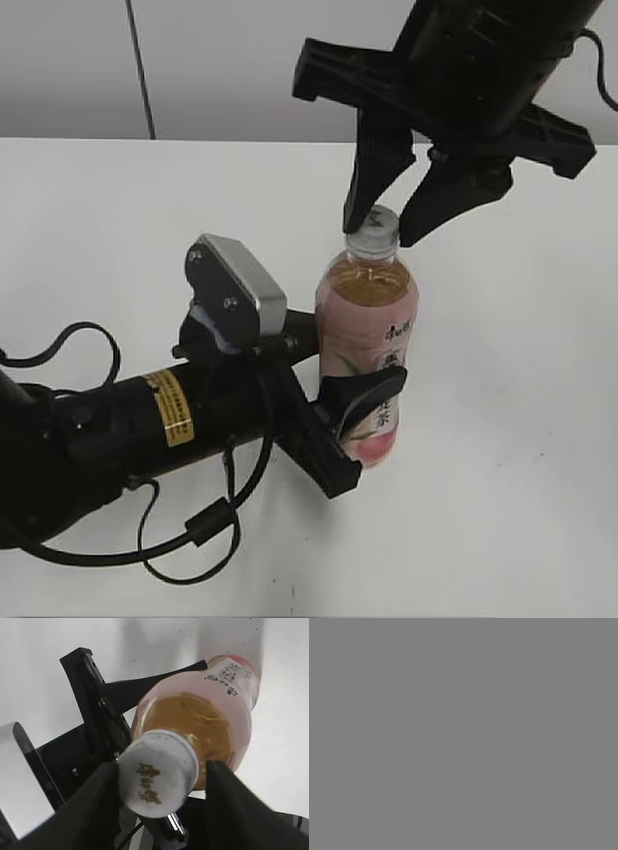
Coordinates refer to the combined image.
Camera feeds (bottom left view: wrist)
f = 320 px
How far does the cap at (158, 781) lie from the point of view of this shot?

4.1 in.

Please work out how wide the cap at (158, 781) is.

1.0 in.

